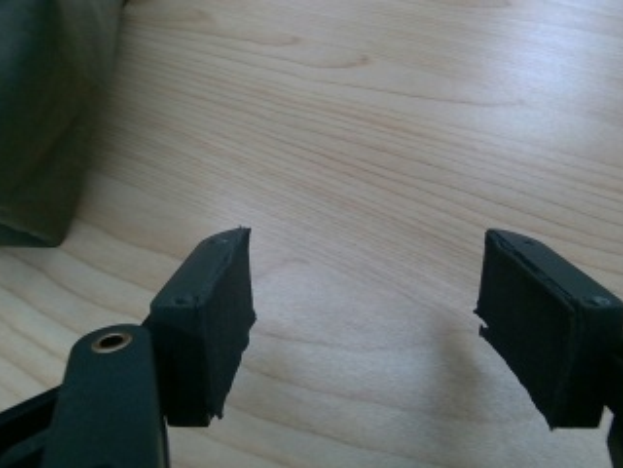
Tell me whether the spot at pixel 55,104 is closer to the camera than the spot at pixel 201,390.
no

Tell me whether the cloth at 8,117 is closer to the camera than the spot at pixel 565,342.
no

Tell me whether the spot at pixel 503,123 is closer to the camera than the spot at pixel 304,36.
yes

